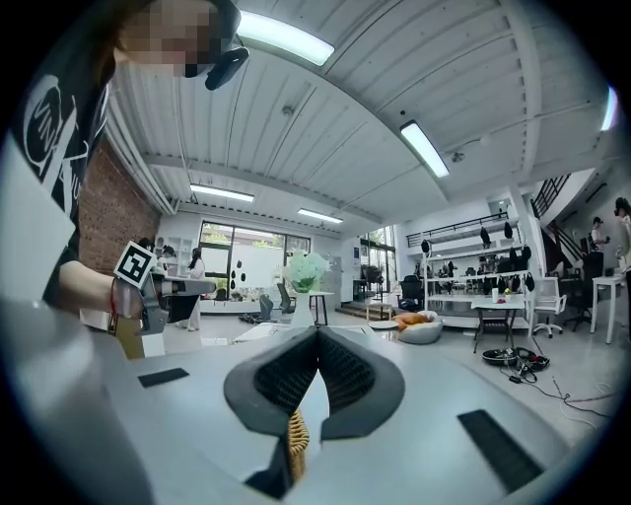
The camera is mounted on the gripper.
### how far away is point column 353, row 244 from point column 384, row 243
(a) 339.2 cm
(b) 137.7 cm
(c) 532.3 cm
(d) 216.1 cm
b

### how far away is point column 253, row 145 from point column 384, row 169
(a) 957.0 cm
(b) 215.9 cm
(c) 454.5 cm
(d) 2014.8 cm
b

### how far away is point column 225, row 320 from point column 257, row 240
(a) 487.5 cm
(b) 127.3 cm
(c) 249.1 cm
c

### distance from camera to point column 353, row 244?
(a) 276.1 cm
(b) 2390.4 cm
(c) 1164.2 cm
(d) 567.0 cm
d

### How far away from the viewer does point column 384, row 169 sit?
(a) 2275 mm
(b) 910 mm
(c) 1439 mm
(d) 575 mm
a

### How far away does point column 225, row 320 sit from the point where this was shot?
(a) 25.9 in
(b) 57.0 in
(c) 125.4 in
c

